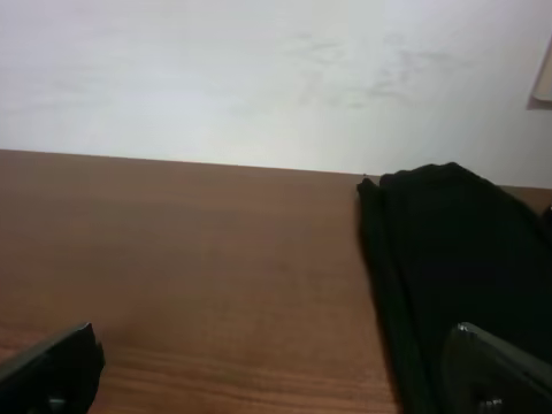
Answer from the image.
the point at x=33, y=67 depth: 57.9 cm
the point at x=75, y=143 depth: 63.8 cm
the point at x=369, y=309 depth: 34.7 cm
the point at x=316, y=365 depth: 29.2 cm
the point at x=340, y=208 depth: 51.5 cm
